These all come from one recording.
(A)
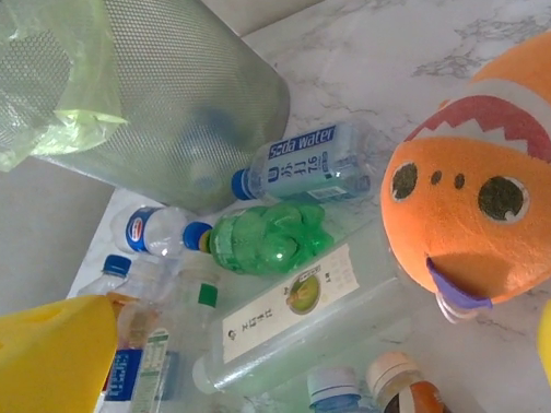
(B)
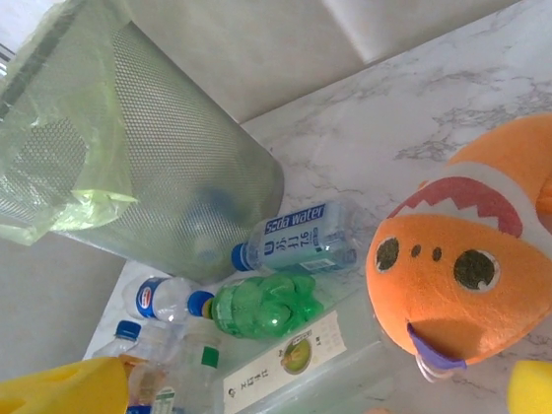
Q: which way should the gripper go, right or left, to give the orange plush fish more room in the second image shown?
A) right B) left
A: B
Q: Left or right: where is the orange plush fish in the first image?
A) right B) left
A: A
